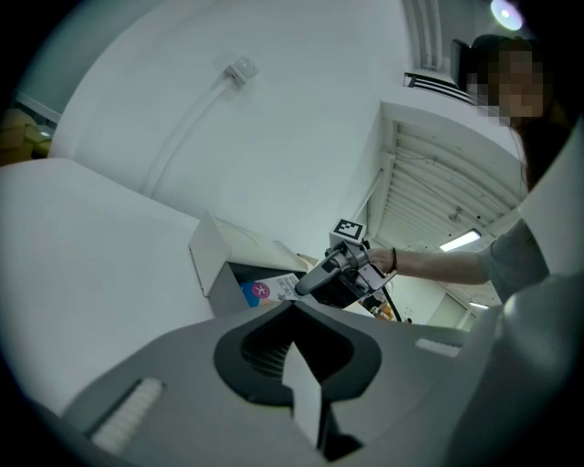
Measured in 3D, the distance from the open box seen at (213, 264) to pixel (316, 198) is ninety-two centimetres.
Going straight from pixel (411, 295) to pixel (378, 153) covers five hundred thirty-seven centimetres.
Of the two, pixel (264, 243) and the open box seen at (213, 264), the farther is pixel (264, 243).
